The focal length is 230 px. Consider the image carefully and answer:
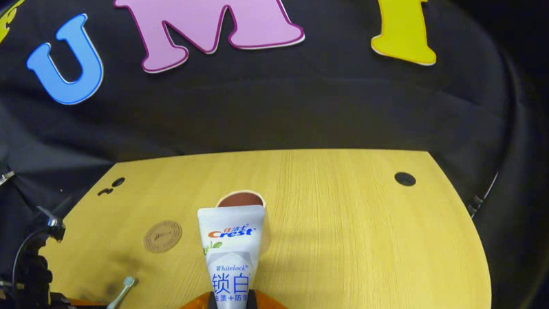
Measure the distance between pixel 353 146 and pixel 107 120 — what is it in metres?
0.723

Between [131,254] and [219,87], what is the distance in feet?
1.523

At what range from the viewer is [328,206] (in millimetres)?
419

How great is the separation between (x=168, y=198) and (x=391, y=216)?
0.518 metres

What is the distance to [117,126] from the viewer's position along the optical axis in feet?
1.819

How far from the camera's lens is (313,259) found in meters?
0.312

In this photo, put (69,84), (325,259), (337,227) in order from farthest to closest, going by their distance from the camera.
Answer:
1. (69,84)
2. (337,227)
3. (325,259)

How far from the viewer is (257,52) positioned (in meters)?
0.420

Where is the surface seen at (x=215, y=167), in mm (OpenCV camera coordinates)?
(-163, 40, 601)

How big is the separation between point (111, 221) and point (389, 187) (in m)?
0.693

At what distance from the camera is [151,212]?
0.456m

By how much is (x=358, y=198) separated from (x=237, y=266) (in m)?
0.367

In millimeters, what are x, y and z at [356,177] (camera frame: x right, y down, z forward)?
(190, 53, 487)

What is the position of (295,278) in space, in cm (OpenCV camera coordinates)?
(4.1, 20.6, 28.3)

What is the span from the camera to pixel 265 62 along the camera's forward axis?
0.437m

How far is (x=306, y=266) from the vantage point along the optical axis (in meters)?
0.300

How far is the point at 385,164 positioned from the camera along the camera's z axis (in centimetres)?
51.9

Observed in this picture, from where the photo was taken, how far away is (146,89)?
0.471 m

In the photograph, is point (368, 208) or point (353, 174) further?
point (353, 174)

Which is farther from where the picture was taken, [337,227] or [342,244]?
[337,227]

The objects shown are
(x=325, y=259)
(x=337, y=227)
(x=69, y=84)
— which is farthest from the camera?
(x=69, y=84)

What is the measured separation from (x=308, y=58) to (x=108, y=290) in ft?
2.192

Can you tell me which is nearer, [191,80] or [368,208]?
[368,208]
